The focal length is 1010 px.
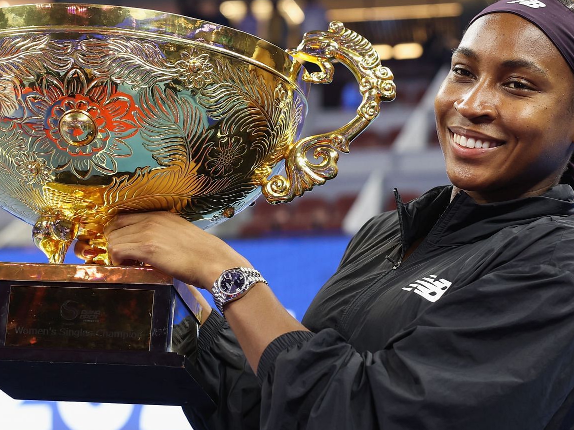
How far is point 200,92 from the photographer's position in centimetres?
103

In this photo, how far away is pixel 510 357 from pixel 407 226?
0.26m

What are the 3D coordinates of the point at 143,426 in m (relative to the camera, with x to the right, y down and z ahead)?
(-0.53, 0.77, 3.73)

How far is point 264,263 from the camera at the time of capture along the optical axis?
375cm

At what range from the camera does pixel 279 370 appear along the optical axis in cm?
85

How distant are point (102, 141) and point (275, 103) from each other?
20 cm

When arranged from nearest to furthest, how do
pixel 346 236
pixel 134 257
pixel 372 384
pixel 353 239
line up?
pixel 372 384 → pixel 134 257 → pixel 353 239 → pixel 346 236

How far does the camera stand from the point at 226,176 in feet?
3.60

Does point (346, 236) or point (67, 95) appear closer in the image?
point (67, 95)

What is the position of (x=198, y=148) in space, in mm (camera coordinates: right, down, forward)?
(-91, -69, 1044)

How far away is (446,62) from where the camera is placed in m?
7.87

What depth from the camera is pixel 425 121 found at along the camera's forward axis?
5.88 m

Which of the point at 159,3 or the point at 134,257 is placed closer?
the point at 134,257

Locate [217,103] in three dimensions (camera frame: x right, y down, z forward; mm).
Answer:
(-72, -116, 1045)

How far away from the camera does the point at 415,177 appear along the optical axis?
4.65 meters

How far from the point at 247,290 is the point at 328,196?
4595mm

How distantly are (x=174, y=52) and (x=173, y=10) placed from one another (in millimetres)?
9423

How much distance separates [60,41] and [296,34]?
925 cm

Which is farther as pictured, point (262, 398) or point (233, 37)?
point (233, 37)

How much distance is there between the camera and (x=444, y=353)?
841 mm

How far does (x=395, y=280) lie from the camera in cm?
101

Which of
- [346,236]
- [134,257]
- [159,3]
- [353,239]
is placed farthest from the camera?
[159,3]

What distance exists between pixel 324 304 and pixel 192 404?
0.19 metres
